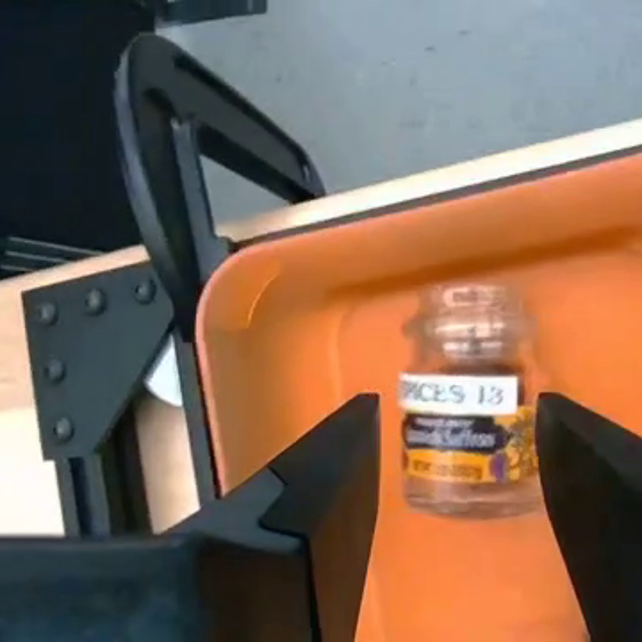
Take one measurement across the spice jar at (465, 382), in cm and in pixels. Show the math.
Real size ≈ 6.2 cm
Edges: (459, 286), (474, 515)
Size in pixels = sqrt((474 - 459)^2 + (515 - 286)^2) = 229 px
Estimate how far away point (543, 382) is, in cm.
18.0
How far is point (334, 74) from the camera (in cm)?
105.5
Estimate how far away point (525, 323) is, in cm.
16.6
